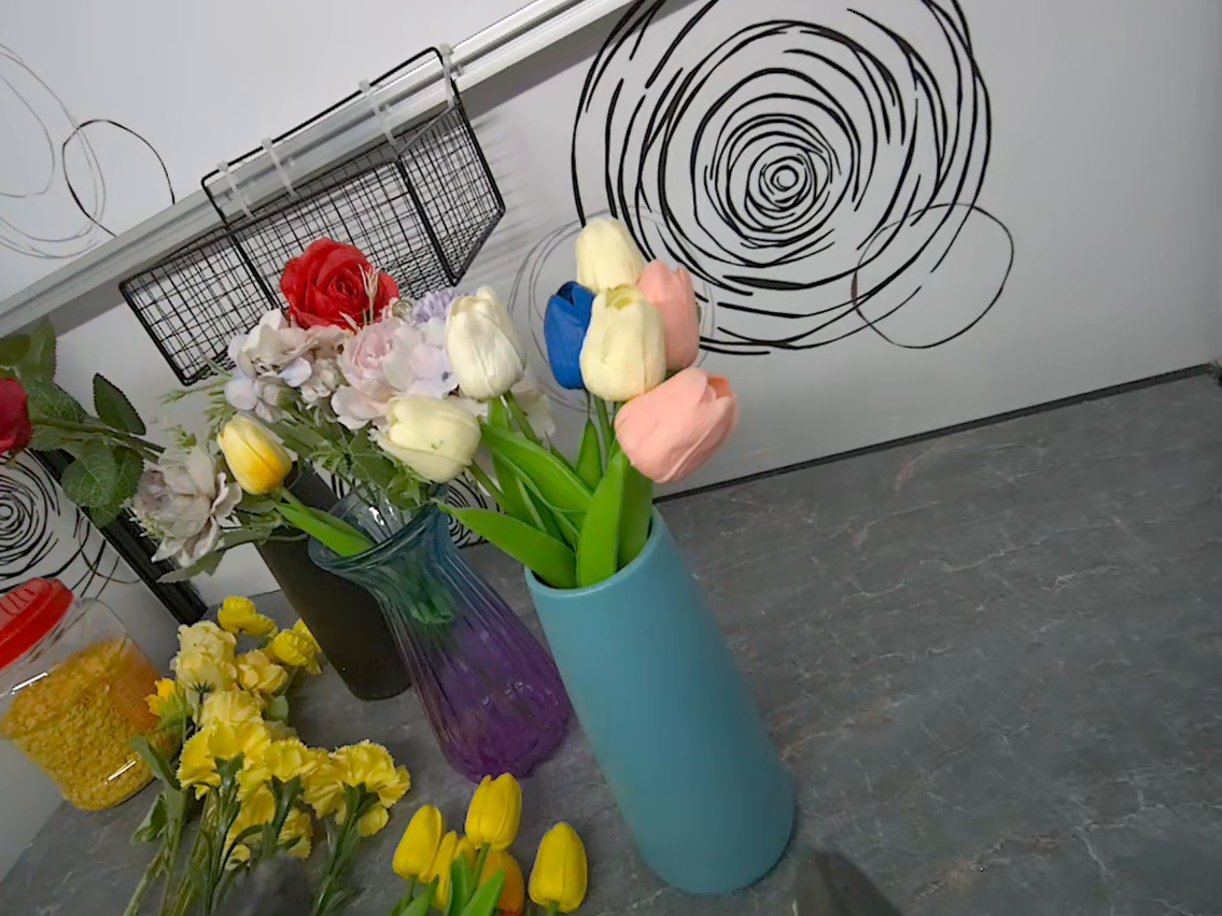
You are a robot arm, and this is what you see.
If the picture were reflected across its vertical centre line, is the bloom at (x=678, y=419) then to the right or left of the purple vase at (x=485, y=675)?
Answer: left
Which edge should a side-to-side scan start from, left or right, if the bloom at (x=678, y=419) is meant to come ahead of the leaf at (x=112, y=406)?
Answer: right
A scan reads the image's pixels row by row starting from the top. Which does it reach first, the cream tulip at (x=607, y=253) or the bloom at (x=678, y=419)?
Answer: the cream tulip
If the purple vase at (x=485, y=675) slid steadily leftward across the picture while the leaf at (x=112, y=406) stayed put, would their side-to-side gap shrink at first?
Answer: yes
